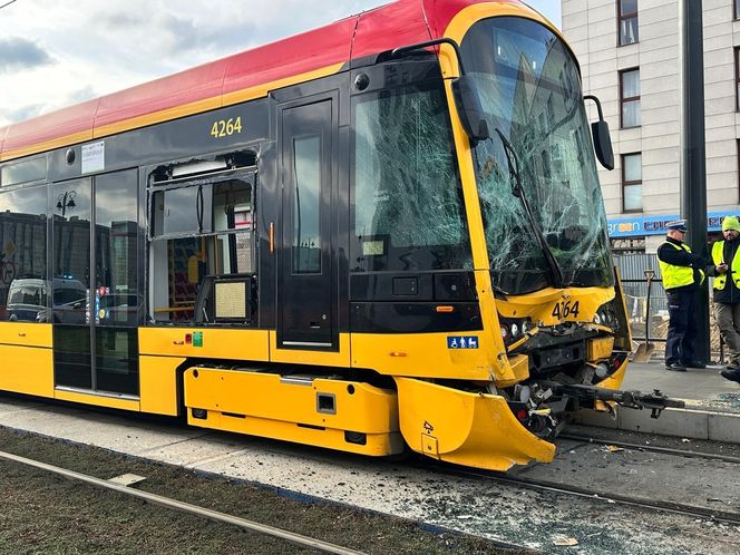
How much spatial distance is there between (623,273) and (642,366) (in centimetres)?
551

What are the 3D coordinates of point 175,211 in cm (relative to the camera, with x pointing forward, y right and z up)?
(628, -183, 62)

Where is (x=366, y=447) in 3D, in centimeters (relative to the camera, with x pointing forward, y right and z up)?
(489, -3, -125)

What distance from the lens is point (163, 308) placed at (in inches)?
251

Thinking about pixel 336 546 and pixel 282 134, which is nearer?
pixel 336 546

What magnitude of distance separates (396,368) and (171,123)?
3354mm

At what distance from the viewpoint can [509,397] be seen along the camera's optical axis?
15.2 ft

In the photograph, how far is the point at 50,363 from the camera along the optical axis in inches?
292

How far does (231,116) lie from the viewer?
229 inches

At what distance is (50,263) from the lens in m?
7.53

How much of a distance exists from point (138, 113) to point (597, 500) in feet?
17.7

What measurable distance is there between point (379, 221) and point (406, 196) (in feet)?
0.89

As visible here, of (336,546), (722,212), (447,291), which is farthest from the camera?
(722,212)

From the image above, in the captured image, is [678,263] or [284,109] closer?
[284,109]

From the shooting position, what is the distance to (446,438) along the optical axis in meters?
4.47

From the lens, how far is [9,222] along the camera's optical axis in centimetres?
809

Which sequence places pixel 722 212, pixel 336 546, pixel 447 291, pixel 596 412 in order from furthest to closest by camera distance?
pixel 722 212, pixel 596 412, pixel 447 291, pixel 336 546

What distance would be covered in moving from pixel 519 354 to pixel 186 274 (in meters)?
3.22

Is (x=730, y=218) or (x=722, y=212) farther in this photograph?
(x=722, y=212)

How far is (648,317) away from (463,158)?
6979 millimetres

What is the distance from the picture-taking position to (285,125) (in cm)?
542

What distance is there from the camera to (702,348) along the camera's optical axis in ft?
28.1

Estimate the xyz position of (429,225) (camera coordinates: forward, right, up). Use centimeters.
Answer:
(461, 41, 36)
